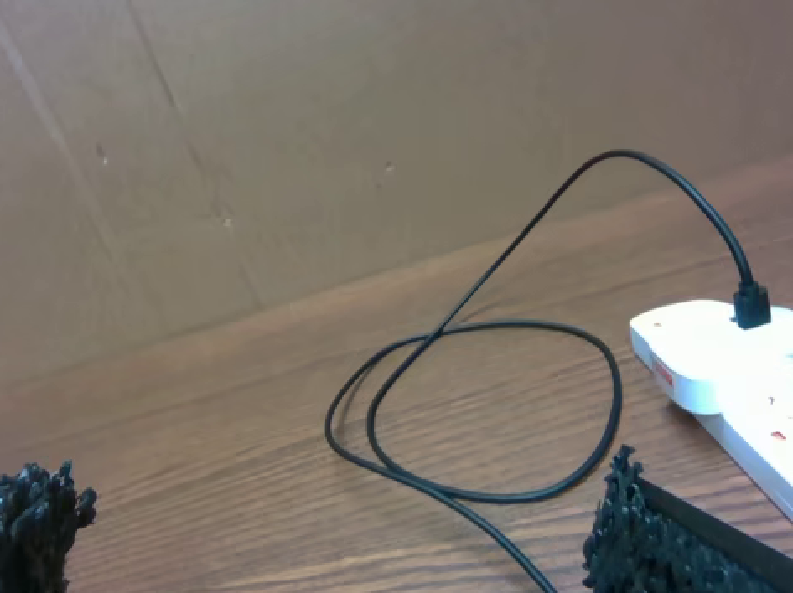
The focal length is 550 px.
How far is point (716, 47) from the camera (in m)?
0.521
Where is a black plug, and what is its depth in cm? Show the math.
Location: (751, 299)
Edges: (749, 284), (754, 327)
Apparent span = √((754 − 749)² + (327 − 284)²) = 43 px
Real span ≈ 2.2 cm
Depth = focal length × real span ÷ apparent span = 550 × 2.2 ÷ 43 = 28.1 cm
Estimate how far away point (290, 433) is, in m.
0.425
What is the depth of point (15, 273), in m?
0.662
